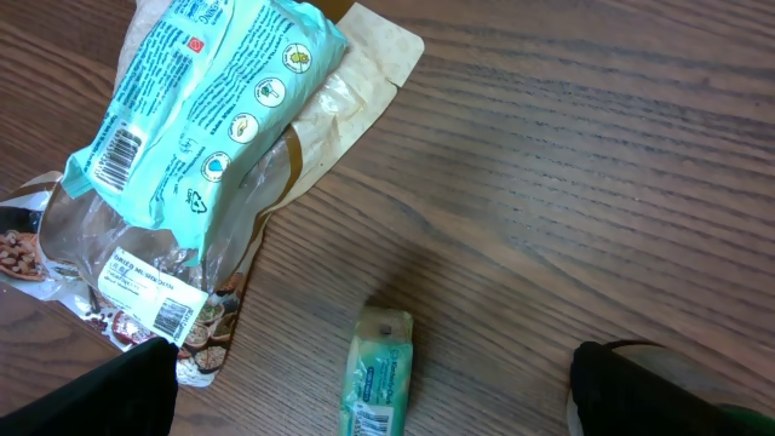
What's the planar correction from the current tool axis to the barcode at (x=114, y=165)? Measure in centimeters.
In the gripper's frame, pointing the fingers straight at the barcode at (x=114, y=165) calls for a shift of 11.4 cm to the left and 2.2 cm up.
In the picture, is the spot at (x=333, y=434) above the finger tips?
No.
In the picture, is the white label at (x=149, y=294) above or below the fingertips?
The white label at (x=149, y=294) appears above the fingertips in the picture.
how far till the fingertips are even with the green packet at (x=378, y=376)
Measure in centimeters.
Close to 4.4 cm.
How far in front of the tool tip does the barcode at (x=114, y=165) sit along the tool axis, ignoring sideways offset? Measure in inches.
Close to 3.4 in.
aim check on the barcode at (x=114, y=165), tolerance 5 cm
no
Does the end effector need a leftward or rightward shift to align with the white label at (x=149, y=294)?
Left, that's it.
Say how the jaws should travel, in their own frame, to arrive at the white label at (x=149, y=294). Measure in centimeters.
It's 11.5 cm to the left, 4.3 cm down and 8.5 cm forward.
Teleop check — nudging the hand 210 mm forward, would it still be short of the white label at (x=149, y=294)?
no
